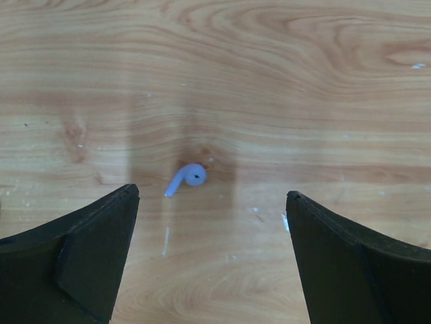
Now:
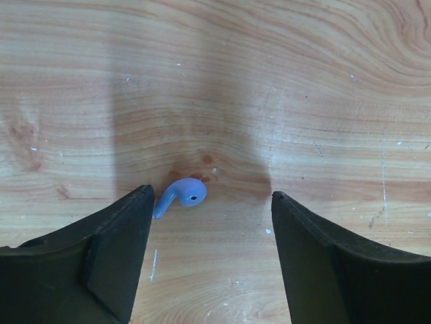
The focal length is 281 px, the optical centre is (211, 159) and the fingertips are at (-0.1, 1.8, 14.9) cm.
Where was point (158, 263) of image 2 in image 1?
[170, 239]
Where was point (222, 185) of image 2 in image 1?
[217, 171]
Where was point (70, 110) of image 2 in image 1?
[108, 117]
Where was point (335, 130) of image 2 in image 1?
[296, 127]
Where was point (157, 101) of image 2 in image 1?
[169, 109]
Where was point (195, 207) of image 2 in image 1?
[197, 189]
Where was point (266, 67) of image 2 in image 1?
[243, 84]
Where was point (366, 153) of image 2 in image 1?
[322, 143]
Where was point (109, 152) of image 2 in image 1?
[133, 147]
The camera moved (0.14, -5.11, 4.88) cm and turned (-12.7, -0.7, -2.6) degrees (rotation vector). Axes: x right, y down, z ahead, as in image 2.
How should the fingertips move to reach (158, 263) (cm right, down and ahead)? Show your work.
Match in image 1: (170, 239)
Lens distortion: small
Corrected for the turn = (170, 239) rotated by (12.7, 0.7, 2.6) degrees = (173, 173)
Parallax in y = 173 - 263 = -90 px
Pixels from centre = 173 - 159 = 14 px
Depth = (focal length * move down - pixels from centre * move ahead) / parallax = (281 * (-5.11) - 14 * 4.88) / (-90) = (-1435.91 - 68.32) / (-90) = -1504.23 / (-90) = 16.7 cm
Right of the camera = (x - centre x) * depth / focal length = (158 - 211) * 16.7 / 281 = -3.1 cm
Down from the camera = (y - centre y) * depth / focal length = (263 - 159) * 16.7 / 281 = 6.2 cm
Offset = (right, down, depth) - fingertips = (-3.1, 6.2, 16.7) - (-0.1, 1.8, 14.9) = (-3.0, 4.4, 1.8) cm
Between the fingers? no
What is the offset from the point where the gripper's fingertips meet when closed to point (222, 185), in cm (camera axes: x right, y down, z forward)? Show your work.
Match in image 1: (217, 171)
Lens distortion: small
Corrected for the turn = (217, 171) rotated by (12.7, 0.7, 2.6) degrees = (221, 109)
Parallax in y = 109 - 185 = -76 px
Pixels from centre = 109 - 159 = -50 px
Depth = (focal length * move down - pixels from centre * move ahead) / parallax = (281 * (-5.11) - (-50) * 4.88) / (-76) = (-1435.91 - (-244)) / (-76) = -1191.91 / (-76) = 15.7 cm
Right of the camera = (x - centre x) * depth / focal length = (222 - 211) * 15.7 / 281 = 0.6 cm
Down from the camera = (y - centre y) * depth / focal length = (185 - 159) * 15.7 / 281 = 1.5 cm
Offset = (right, down, depth) - fingertips = (0.6, 1.5, 15.7) - (-0.1, 1.8, 14.9) = (0.7, -0.3, 0.8) cm
Between the fingers? maybe
